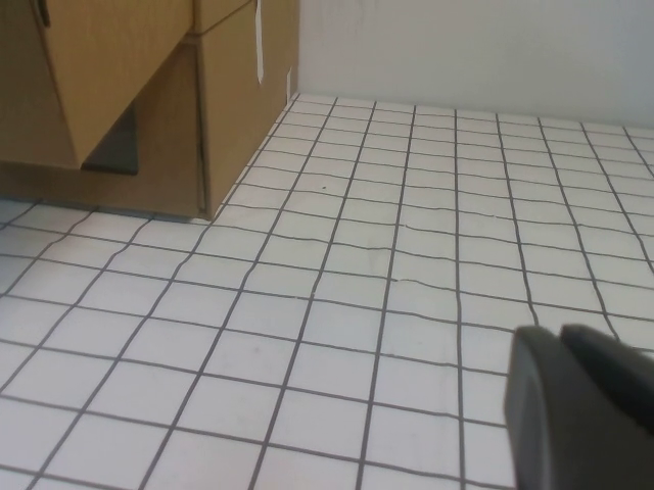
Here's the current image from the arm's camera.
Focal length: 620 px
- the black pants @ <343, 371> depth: no black pants in this image
